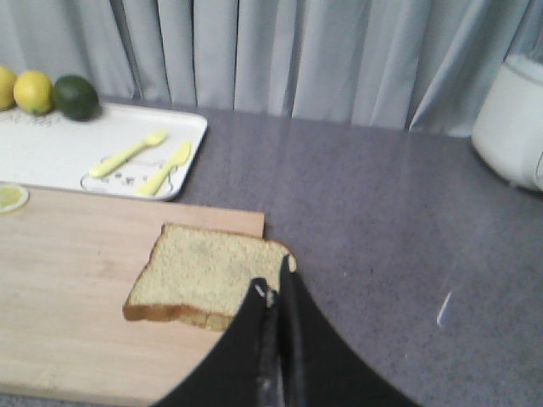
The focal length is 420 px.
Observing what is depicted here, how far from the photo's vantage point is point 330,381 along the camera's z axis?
66 mm

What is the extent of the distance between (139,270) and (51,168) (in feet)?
0.80

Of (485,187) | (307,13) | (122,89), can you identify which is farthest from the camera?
(122,89)

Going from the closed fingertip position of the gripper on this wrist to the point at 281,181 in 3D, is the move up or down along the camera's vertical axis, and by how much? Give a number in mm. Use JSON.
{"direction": "up", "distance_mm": 50}

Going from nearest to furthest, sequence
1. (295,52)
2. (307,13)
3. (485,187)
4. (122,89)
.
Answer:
(485,187), (307,13), (295,52), (122,89)

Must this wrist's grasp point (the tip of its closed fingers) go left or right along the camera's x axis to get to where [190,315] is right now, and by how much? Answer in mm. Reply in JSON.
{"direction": "left", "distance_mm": 68}

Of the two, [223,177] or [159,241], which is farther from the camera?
[223,177]

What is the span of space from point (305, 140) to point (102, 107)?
0.35 meters

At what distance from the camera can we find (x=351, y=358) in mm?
74

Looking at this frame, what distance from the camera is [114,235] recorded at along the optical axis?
0.44m

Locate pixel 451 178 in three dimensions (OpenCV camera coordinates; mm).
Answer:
(282, -23, 648)

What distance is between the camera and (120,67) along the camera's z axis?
753 millimetres

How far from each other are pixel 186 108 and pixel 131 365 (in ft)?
1.78

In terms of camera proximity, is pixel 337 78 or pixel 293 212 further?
pixel 337 78

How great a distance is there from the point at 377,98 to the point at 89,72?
0.53 meters

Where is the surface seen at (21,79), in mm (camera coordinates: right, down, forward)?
(-391, -181, 666)

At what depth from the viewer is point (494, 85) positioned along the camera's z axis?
2.115 ft

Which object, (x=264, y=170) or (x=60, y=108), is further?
(x=60, y=108)

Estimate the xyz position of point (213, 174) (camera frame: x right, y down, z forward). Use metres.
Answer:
(-0.078, -0.027, 0.587)

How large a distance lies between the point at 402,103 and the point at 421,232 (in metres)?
0.32

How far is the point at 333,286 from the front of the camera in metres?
0.43

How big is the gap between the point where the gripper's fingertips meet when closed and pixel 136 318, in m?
0.27

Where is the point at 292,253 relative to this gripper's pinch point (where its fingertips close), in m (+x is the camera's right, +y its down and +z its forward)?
(0.021, 0.029, 0.311)

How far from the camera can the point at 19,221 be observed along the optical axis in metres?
0.44

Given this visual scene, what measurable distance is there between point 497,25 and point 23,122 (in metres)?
0.76

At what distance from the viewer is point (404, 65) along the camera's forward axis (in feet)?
2.34

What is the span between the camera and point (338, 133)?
29.57 inches
